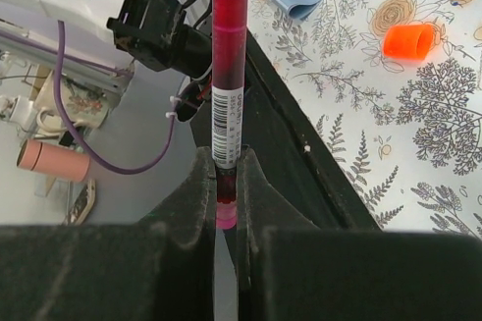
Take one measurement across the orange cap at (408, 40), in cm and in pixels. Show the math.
Actual size: about 2.6 cm
Opposite edges: (408, 25), (408, 58)
Size in pixels = 58 - 25 = 33 px
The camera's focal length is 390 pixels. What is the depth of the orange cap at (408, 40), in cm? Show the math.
Depth = focal length * actual size / size in pixels = 390 * 2.6 / 33 = 30.7 cm
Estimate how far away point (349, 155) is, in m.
0.307
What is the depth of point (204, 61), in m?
0.502
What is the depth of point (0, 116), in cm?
129.7
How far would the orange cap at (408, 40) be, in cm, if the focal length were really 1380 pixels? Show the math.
Depth = focal length * actual size / size in pixels = 1380 * 2.6 / 33 = 108.7 cm
